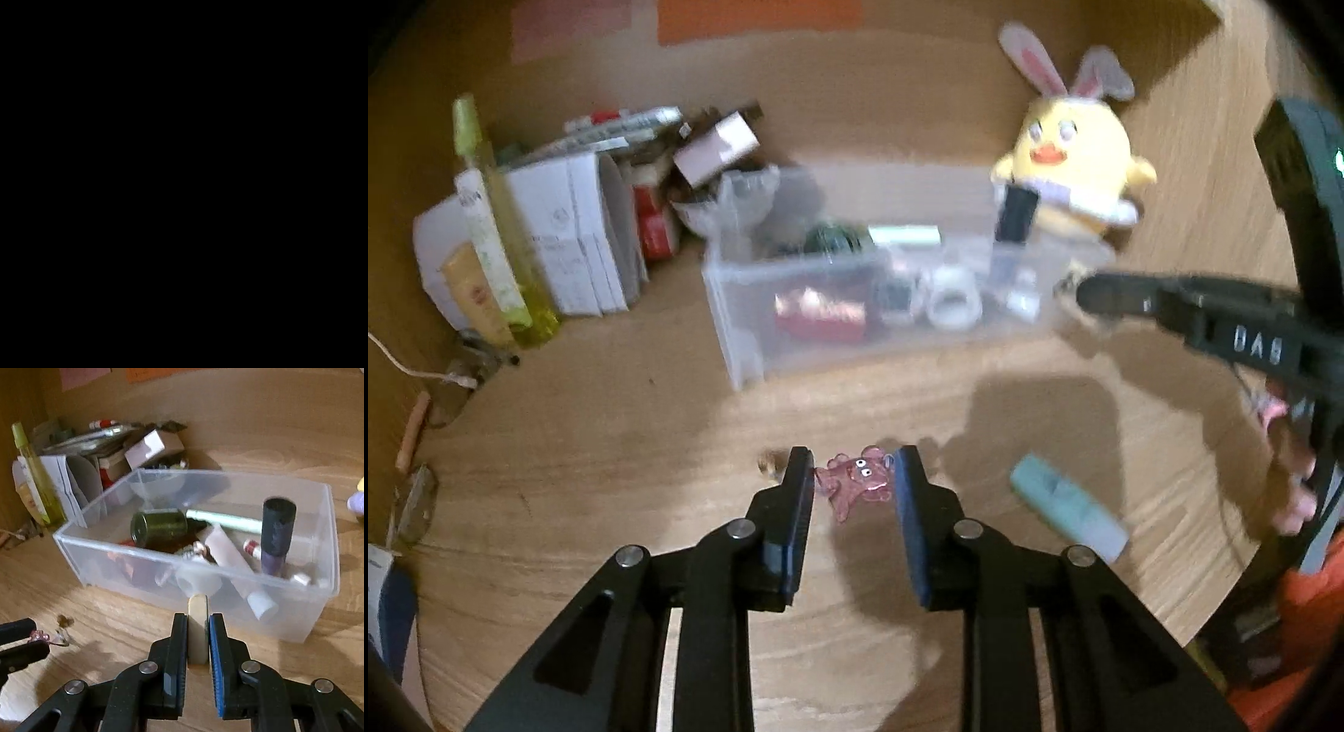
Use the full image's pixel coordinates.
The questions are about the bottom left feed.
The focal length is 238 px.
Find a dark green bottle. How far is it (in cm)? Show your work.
Pixel: (160, 527)
Edges: (168, 508), (169, 543)
Size in the image = √((169 - 168)² + (543 - 508)²) = 35 px
Real size ≈ 3.7 cm
Distance = focal length · real size / size in the image = 238 · 3.7 / 35 = 25.2 cm
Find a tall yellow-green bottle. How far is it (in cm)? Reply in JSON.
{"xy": [36, 473], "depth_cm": 31.7}
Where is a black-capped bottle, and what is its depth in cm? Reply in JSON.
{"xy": [278, 534], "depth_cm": 17.4}
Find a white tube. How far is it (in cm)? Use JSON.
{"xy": [230, 558], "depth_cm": 24.4}
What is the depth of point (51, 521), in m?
0.38
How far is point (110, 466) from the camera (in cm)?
34.1
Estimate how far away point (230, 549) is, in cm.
25.4
